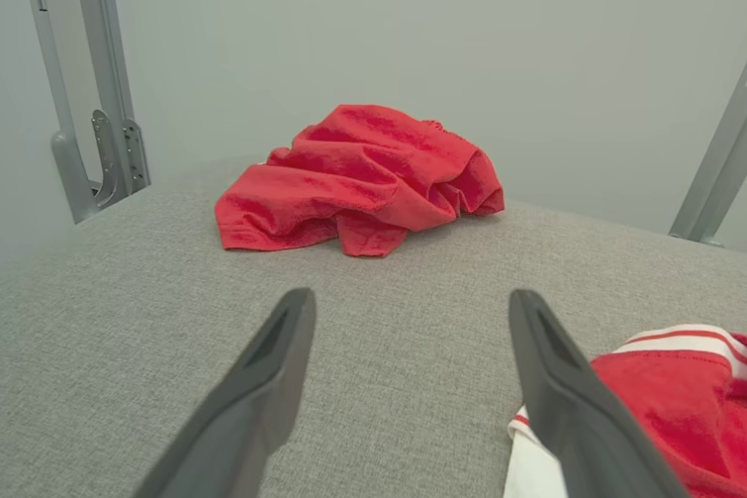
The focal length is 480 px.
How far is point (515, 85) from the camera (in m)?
0.70
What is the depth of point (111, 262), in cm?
32.1
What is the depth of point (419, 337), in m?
0.28
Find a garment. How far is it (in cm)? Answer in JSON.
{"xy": [378, 176], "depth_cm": 32.6}
